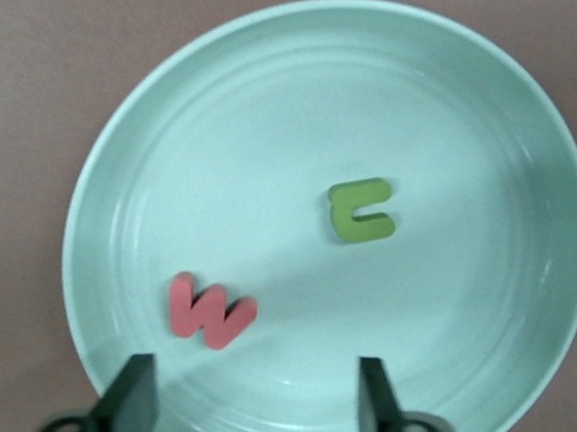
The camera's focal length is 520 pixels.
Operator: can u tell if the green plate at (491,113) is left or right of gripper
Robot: right
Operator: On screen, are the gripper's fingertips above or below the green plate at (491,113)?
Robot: below
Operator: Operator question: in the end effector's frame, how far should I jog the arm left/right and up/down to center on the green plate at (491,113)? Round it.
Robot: 9 cm to the right and 9 cm up
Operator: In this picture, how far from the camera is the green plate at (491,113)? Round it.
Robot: 20 cm
